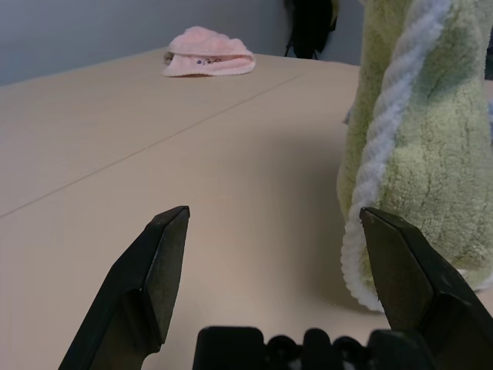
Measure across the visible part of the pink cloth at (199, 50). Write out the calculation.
Physical size ≈ 22.1 cm
Edge pixels: (167, 51), (248, 50)
Size in pixels = √((248 - 167)² + (51 - 50)²) = 81 px
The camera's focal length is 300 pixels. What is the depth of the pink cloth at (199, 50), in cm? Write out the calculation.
Depth = focal length · physical size / size in pixels = 300 · 22.1 / 81 = 81.9 cm
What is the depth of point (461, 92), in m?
0.13
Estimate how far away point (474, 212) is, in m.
0.14
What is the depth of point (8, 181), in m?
0.35
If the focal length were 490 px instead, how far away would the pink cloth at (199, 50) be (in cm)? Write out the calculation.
Depth = focal length · physical size / size in pixels = 490 · 22.1 / 81 = 133.7 cm
